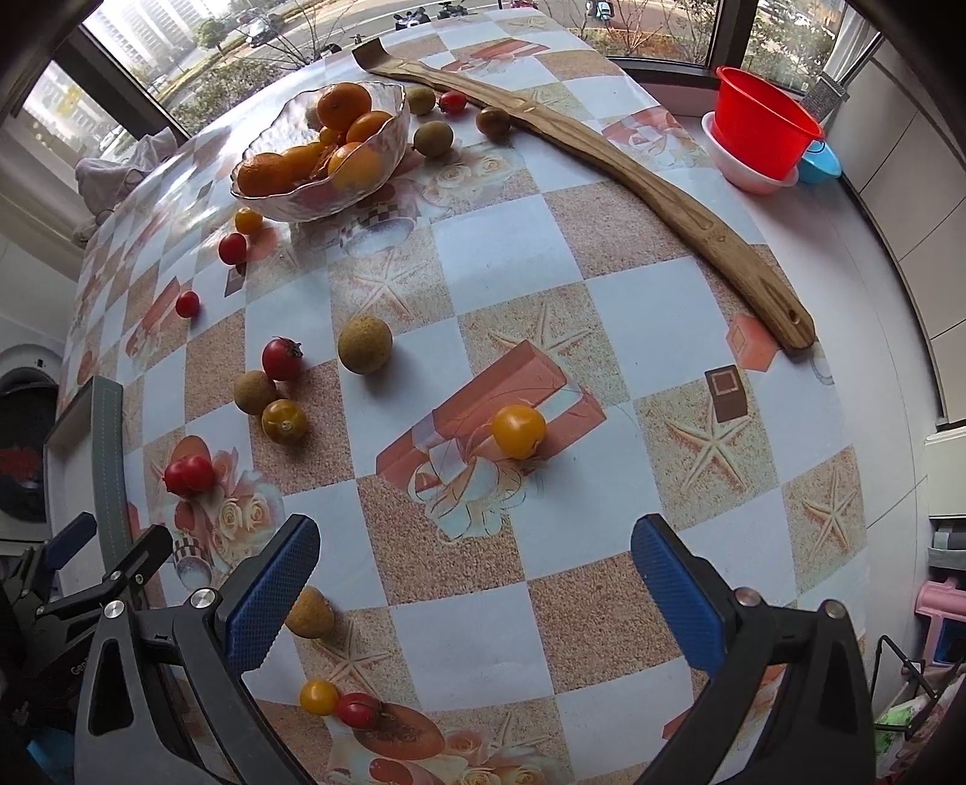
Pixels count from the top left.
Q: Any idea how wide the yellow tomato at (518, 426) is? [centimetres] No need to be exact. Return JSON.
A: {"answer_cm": 2}
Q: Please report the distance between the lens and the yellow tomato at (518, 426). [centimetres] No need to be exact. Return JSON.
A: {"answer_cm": 14}
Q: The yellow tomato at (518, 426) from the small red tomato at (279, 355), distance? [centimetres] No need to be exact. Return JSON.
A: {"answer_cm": 12}
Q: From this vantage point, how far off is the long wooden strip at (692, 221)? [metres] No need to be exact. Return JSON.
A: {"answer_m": 0.15}
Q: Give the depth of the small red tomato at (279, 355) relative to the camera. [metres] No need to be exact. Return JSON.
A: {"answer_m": 0.17}
